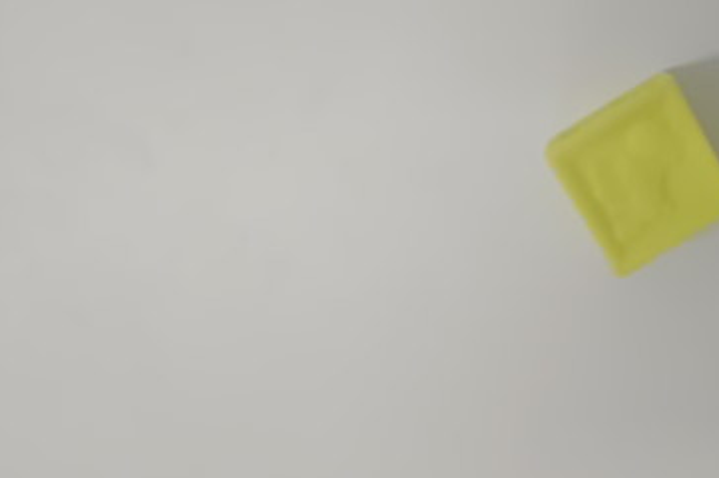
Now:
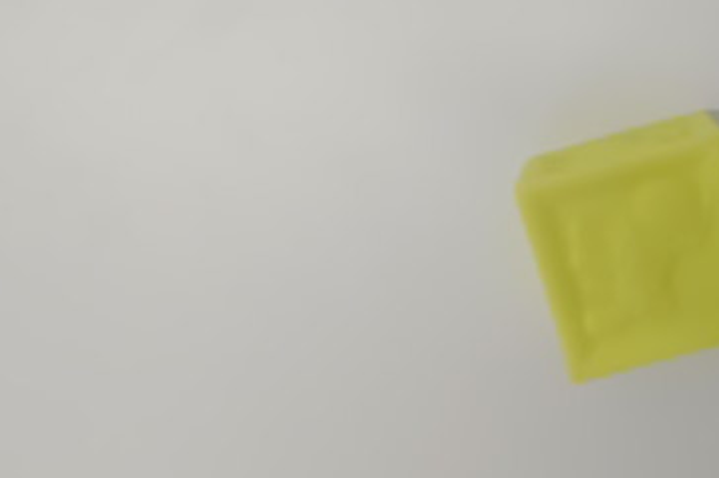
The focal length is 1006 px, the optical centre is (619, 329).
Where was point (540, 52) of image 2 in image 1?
[539, 62]
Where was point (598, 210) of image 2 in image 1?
[604, 154]
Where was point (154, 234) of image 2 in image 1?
[308, 264]
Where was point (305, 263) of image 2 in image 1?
[415, 257]
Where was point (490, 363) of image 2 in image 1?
[562, 294]
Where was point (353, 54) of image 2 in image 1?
[412, 100]
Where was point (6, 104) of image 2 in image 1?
[188, 200]
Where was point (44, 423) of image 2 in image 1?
[264, 419]
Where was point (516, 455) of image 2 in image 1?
[598, 357]
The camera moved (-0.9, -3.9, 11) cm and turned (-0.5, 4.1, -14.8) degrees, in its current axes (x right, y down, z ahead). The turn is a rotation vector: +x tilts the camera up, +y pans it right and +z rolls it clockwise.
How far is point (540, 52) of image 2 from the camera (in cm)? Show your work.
Match in image 1: (539, 62)
Lens distortion: small
Without the rotation = (539, 62) rotated by (0.5, -4.1, 14.8) degrees = (539, 30)
Shift in y = 30 - 52 = -22 px
Pixels from centre = 30 - 329 = -299 px
Depth = (focal length × move down - pixels from centre × move ahead) / shift = (1006 × (-3.9) - (-299) × 11) / (-22) = (-3923.4 - (-3289)) / (-22) = -634.4 / (-22) = 28.8 cm
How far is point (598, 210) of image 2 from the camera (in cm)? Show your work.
Match in image 1: (604, 154)
Lens distortion: small
Without the rotation = (604, 154) rotated by (0.5, -4.1, 14.8) degrees = (579, 137)
Shift in y = 137 - 210 = -73 px
Pixels from centre = 137 - 329 = -192 px
Depth = (focal length × move down - pixels from centre × move ahead) / shift = (1006 × (-3.9) - (-192) × 11) / (-73) = (-3923.4 - (-2112)) / (-73) = -1811.4 / (-73) = 24.8 cm
